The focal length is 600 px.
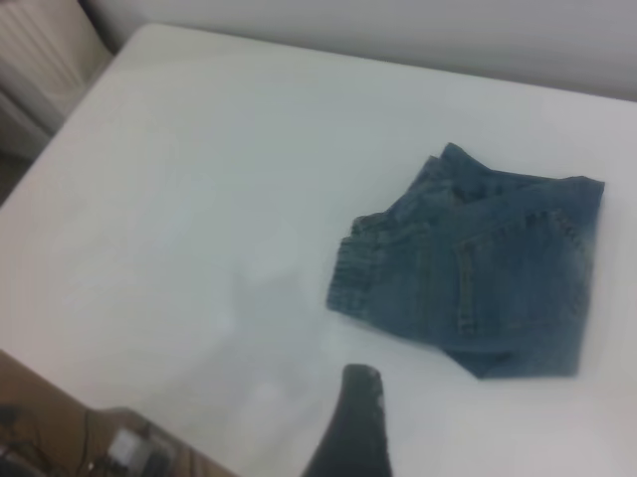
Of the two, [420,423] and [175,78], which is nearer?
[420,423]

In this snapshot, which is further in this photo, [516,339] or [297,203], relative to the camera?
[297,203]

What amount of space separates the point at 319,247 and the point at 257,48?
16.45 inches

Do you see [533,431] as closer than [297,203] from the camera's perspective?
Yes

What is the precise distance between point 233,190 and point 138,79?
0.353 m

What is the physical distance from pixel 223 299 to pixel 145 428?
0.587 ft

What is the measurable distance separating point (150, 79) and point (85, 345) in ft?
1.595

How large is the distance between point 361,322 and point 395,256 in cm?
8.9

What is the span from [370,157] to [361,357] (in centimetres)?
27.6

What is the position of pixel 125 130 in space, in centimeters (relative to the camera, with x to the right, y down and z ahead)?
(-31.3, -19.0, 101.7)

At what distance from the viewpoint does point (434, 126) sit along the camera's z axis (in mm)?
799

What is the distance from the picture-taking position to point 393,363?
2.186ft

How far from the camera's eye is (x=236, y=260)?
0.804 metres

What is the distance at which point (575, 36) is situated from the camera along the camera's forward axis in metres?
0.742

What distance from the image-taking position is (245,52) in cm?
100.9

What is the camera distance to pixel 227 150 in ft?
2.982

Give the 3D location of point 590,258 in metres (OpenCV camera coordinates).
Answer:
(0.279, 0.015, 0.615)

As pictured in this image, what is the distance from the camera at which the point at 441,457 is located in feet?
1.984

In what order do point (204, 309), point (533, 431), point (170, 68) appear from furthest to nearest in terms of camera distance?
point (170, 68)
point (204, 309)
point (533, 431)

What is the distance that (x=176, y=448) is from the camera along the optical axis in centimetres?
69.8

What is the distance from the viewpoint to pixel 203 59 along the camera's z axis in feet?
3.403

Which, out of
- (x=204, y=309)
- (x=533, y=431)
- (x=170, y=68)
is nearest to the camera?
(x=533, y=431)

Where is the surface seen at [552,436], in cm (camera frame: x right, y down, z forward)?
(22.6, 18.3, 57.8)
